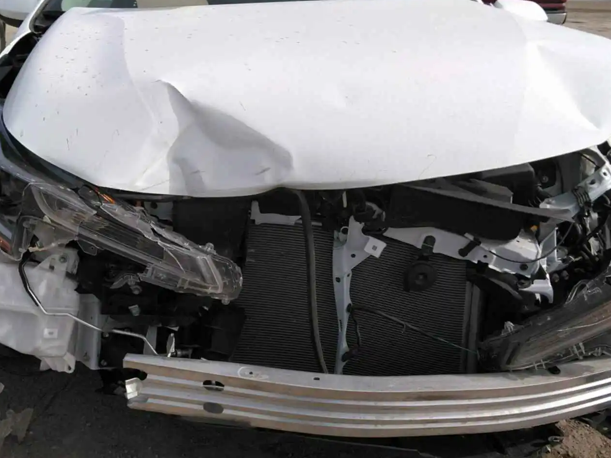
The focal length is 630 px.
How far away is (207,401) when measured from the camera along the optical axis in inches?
58.7

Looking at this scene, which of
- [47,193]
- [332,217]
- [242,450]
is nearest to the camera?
[47,193]

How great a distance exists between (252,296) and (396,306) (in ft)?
1.39

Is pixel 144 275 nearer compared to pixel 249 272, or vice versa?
pixel 144 275

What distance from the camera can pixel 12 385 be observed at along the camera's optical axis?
7.54 feet

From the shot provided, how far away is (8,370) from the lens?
6.66ft

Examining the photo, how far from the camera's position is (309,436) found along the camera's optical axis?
1.59 meters

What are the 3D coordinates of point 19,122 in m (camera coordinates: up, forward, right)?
(0.29, 1.67, -0.77)

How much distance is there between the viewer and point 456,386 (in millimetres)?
1522

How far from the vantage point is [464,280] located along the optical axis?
6.12 ft

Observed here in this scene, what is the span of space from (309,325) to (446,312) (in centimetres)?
41

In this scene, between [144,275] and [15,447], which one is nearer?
[144,275]

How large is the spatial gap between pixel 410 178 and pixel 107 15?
1273mm

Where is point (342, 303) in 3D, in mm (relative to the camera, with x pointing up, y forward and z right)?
(-216, 1831, 107)

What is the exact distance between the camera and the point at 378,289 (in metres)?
1.84

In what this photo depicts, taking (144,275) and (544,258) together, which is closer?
(144,275)

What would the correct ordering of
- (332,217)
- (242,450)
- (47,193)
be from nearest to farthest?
(47,193) → (332,217) → (242,450)

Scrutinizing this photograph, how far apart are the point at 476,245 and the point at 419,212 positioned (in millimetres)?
216

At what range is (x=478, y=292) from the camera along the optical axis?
6.17 feet

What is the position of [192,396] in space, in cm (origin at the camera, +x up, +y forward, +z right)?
(-40, 149, -27)

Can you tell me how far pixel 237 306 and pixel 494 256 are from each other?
0.75 m

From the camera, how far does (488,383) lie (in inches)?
61.0

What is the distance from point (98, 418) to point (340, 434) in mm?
1053
